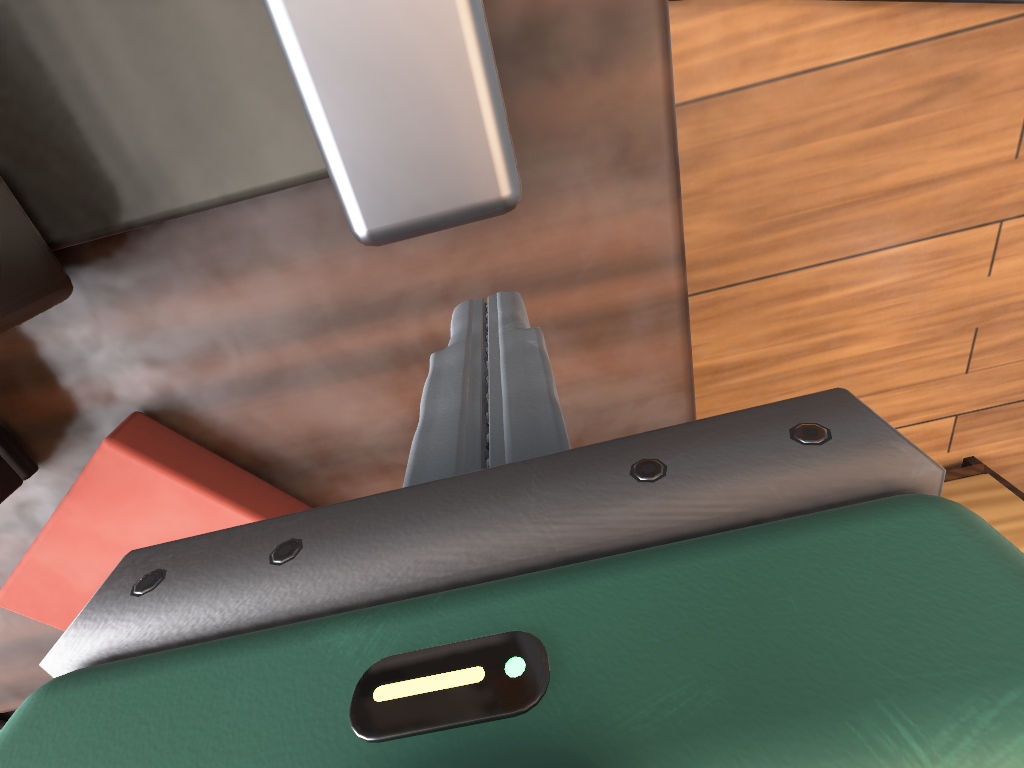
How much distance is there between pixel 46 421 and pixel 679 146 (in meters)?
0.976

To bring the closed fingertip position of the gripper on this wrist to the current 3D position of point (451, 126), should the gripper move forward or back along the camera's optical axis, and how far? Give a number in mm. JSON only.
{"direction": "back", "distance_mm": 26}

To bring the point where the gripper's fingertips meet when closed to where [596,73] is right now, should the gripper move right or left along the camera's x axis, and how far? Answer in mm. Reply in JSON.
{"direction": "right", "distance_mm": 42}

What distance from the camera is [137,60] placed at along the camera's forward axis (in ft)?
0.654

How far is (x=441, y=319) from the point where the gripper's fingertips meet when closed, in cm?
9.9

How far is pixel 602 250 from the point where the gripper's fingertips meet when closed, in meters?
0.106

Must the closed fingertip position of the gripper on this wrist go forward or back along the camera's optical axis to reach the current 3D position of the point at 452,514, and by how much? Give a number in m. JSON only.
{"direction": "back", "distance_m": 0.114}

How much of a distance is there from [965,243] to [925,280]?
9.4 centimetres

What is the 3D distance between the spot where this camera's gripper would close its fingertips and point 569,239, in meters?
0.099

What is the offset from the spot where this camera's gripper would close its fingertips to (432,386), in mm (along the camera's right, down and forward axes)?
(-13, 20, -56)

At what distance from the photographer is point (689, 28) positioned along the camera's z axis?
0.865 metres

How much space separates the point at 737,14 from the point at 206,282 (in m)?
0.966

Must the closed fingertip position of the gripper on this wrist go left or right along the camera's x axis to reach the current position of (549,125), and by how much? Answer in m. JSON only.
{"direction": "right", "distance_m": 0.023}

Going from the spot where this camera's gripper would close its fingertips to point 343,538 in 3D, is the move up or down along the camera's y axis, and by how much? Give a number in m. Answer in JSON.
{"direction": "down", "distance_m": 0.041}

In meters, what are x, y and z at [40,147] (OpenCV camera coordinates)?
(-0.189, -0.095, 0.211)

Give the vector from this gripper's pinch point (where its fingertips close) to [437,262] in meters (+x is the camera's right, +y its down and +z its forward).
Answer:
(-0.031, -0.041, 0.078)

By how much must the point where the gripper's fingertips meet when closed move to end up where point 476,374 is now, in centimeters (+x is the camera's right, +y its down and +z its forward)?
(-0.3, 1.7, -5.5)

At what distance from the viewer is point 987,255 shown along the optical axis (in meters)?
1.095

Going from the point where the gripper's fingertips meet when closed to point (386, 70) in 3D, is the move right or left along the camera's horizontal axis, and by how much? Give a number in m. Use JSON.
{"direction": "left", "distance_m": 0.030}

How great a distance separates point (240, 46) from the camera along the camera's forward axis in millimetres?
199
